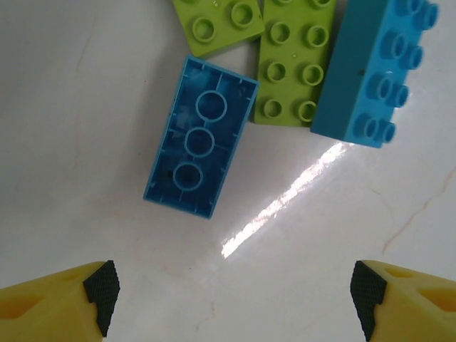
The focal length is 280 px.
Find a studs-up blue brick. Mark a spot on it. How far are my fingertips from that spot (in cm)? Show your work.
Where the fingertips would meet: at (233, 274), depth ≈ 9.4 cm
Studs-up blue brick: at (374, 71), depth ≈ 11.1 cm
Ahead = object depth - fingertip depth = 11.1 - 9.4 = 1.7 cm
Right of the fingertips ≈ 5.7 cm
Down from the fingertips ≈ -7.4 cm
Total distance = sqrt(ahead^2 + right^2 + down^2) = sqrt(1.7^2 + 5.7^2 + (-7.4)^2) = 9.5 cm
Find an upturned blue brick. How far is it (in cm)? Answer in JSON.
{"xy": [200, 136], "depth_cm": 12.1}
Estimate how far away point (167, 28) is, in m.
0.13
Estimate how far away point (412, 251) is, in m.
0.17
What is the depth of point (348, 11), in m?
0.12
